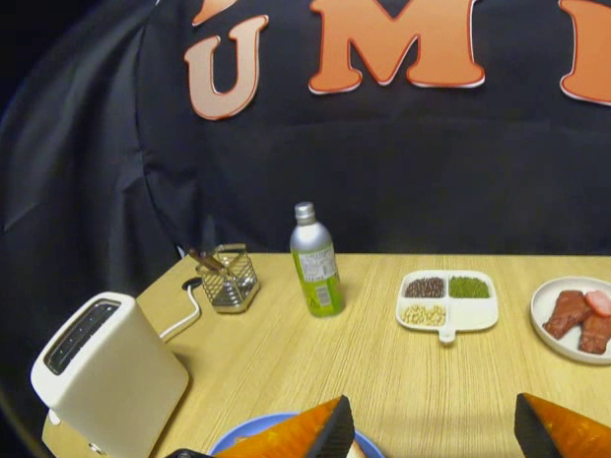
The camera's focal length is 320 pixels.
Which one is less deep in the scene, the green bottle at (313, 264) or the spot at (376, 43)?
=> The green bottle at (313, 264) is nearer.
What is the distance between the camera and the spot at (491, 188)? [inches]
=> The spot at (491, 188) sits about 23.0 inches away.
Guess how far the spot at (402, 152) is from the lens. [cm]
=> 64.4 centimeters, roughly.
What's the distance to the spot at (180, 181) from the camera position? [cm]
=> Maybe 104.8 centimeters.
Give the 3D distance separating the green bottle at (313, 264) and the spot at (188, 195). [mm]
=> Just about 754 millimeters.
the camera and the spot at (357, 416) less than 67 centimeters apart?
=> Yes.
